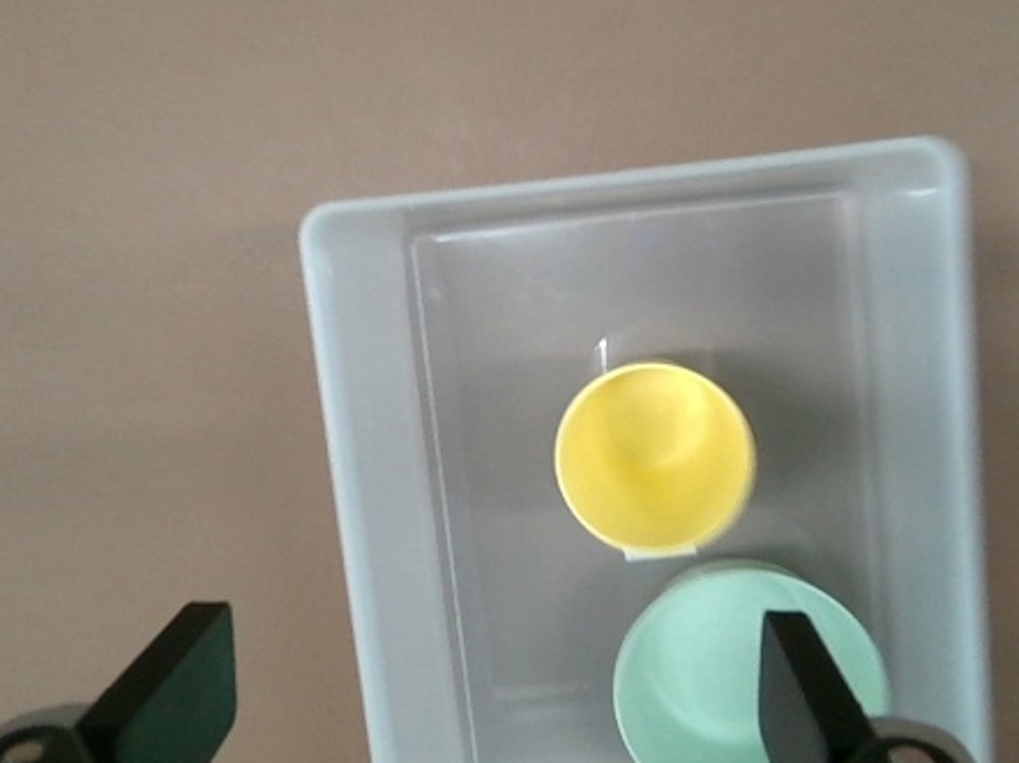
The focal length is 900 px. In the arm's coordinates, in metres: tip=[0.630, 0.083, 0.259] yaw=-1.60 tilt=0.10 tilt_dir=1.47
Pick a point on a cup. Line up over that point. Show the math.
Cup: pixel (653, 446)
Where the gripper would land: (582, 435)
Error right in the image ≈ 0.028 m
Error up in the image ≈ -0.014 m
Image right, in the arm's axes = (cos(yaw), sin(yaw)) = (cos(-1.60), sin(-1.60)) = (-0.029, -1.000)
Image up, in the arm's axes = (-sin(yaw), cos(yaw)) = (1.000, -0.029)
Move = error right · image right + error up · image up = 0.028 · (-0.029, -1.000) + (-0.014) · (1.000, -0.029) = (-0.015, -0.028) m
Goal = tip + move = (0.630, 0.083) + (-0.015, -0.028) = (0.615, 0.055) m
Distance to move = √((-0.015)² + (-0.028)²) = 0.032 m
Lined up before moving (within 0.02 m)? 0.032 ≥ 0.02, so no
